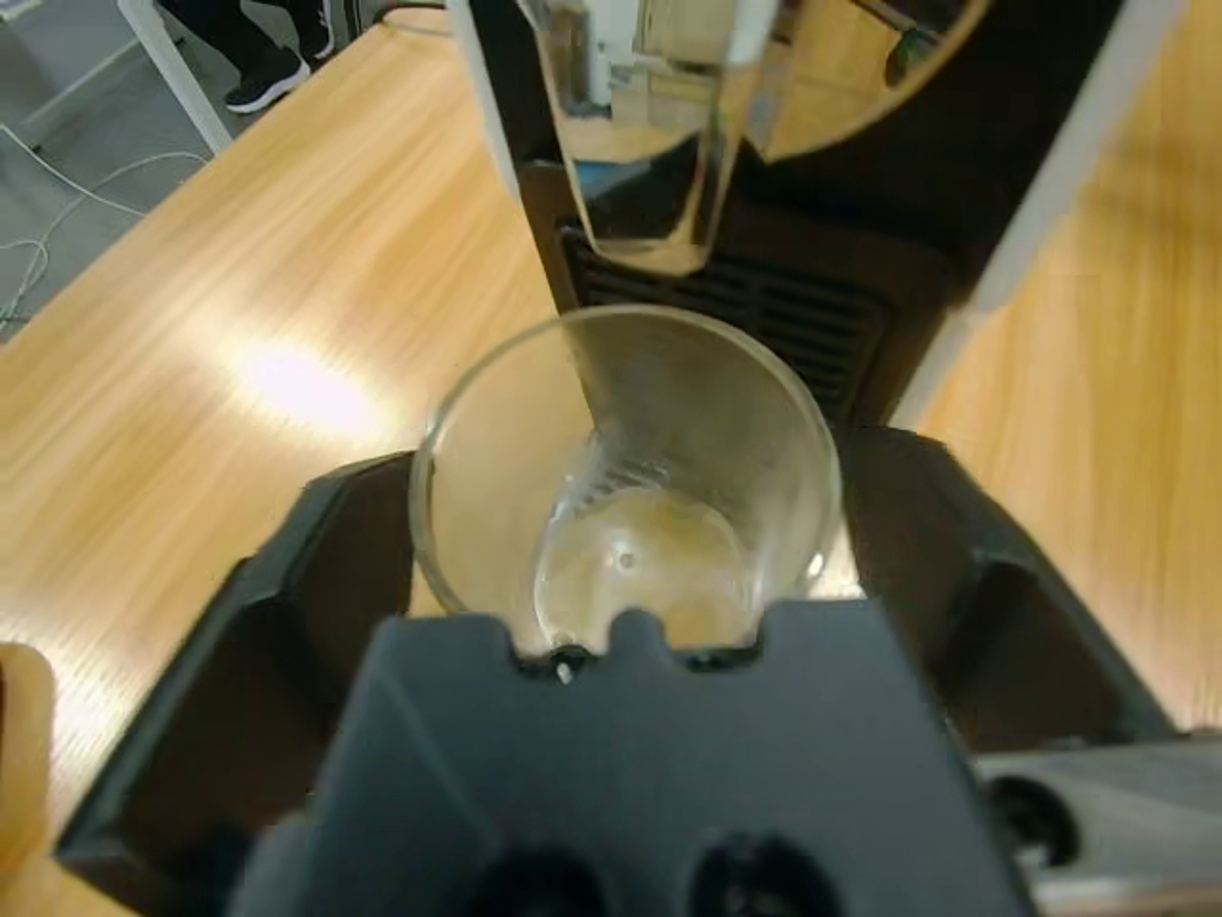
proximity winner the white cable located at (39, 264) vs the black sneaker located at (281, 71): white cable
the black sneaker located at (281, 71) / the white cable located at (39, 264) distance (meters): 0.94
